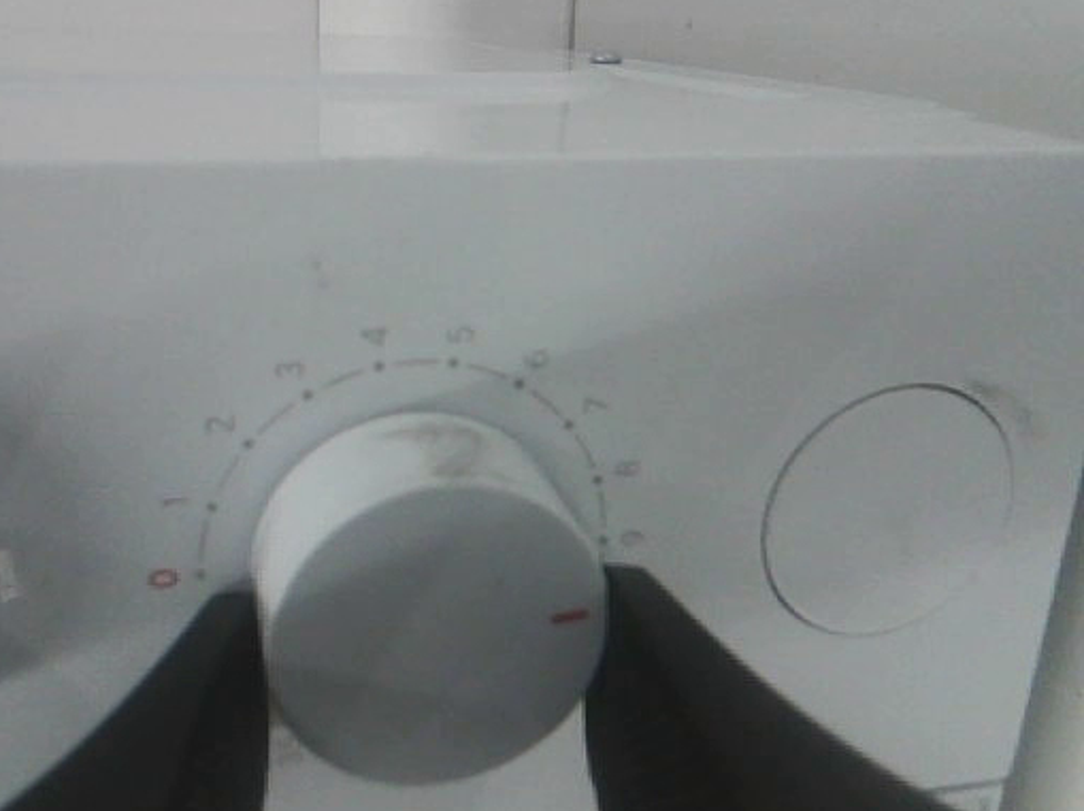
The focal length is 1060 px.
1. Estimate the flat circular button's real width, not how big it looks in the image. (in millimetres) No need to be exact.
34 millimeters
